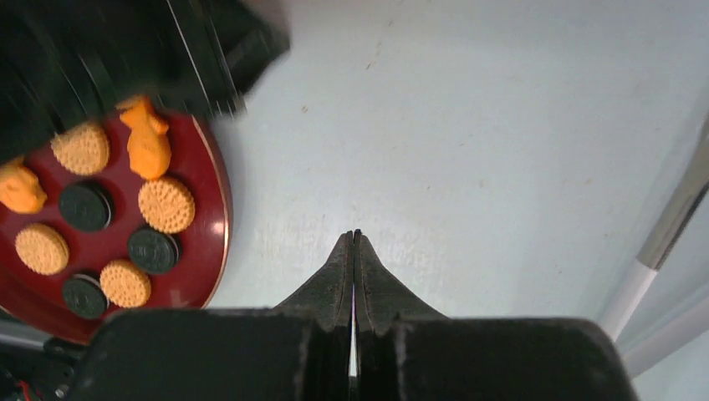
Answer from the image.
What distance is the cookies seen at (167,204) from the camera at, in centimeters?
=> 29.7
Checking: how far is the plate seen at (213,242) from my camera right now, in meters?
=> 0.314
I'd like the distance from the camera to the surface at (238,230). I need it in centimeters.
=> 31.3
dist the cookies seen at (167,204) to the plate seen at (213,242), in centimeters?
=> 4.9
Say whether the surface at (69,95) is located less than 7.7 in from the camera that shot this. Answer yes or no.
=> Yes
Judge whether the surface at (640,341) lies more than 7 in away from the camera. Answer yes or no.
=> Yes
